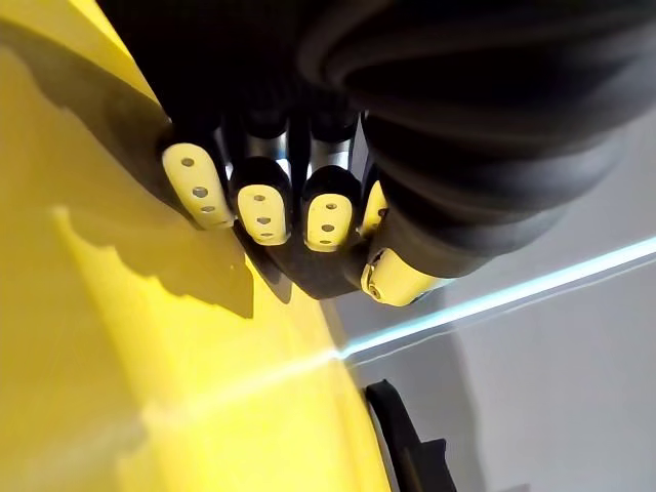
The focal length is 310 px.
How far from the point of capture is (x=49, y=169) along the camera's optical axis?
64mm

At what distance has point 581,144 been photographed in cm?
5.2

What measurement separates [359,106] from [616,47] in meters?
0.04

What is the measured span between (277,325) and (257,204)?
80 mm

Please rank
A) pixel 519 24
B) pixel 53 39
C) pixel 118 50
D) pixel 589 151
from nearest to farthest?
1. pixel 519 24
2. pixel 589 151
3. pixel 53 39
4. pixel 118 50

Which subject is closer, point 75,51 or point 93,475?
point 93,475

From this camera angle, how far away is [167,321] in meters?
0.07

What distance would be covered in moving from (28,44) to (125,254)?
0.06 meters

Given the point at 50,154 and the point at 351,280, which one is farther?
the point at 351,280

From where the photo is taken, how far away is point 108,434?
0.05 meters

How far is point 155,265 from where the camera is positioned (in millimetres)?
79

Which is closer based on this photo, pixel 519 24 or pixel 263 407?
pixel 519 24

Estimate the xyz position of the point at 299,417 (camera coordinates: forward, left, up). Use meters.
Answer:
(0.130, 0.015, -0.068)

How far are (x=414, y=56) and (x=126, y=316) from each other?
68 millimetres

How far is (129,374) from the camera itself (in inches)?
2.28

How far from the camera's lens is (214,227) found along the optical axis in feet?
0.38

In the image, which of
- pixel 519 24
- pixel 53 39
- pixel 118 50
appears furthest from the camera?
pixel 118 50

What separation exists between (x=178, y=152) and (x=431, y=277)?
0.254 feet

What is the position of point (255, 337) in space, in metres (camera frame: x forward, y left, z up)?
(0.123, 0.031, -0.033)

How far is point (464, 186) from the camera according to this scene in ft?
0.20

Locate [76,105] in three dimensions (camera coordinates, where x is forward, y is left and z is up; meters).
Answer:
(0.081, 0.067, 0.039)

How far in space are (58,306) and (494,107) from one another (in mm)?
74

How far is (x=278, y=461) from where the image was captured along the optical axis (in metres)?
0.09
